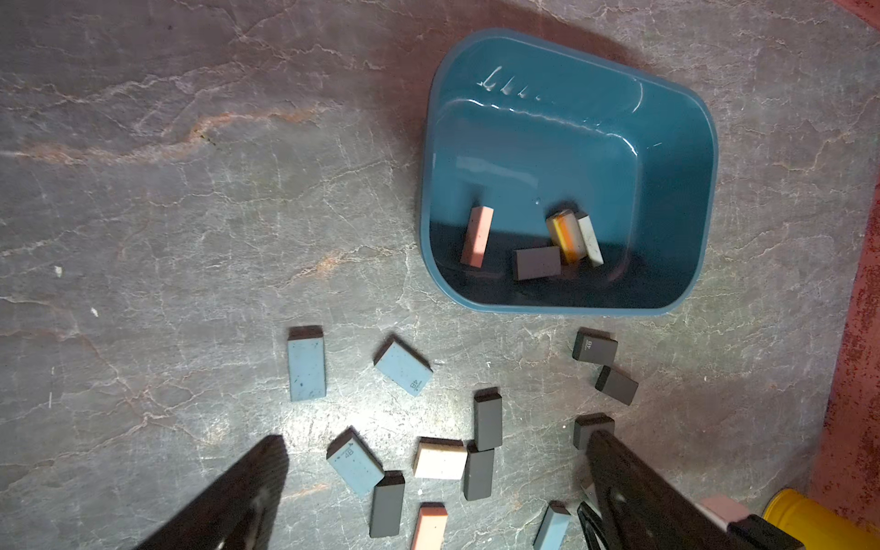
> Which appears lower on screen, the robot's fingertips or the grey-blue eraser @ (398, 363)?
the robot's fingertips
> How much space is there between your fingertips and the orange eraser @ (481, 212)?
17.3 cm
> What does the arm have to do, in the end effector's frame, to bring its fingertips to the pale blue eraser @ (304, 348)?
9.7 cm to the left, then 6.0 cm down, then 11.7 cm forward
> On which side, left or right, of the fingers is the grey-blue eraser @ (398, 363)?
left
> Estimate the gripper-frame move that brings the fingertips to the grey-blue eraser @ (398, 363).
3.0 cm to the left, then 8.6 cm down, then 12.9 cm forward
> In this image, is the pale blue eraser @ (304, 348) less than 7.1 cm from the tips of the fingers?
no
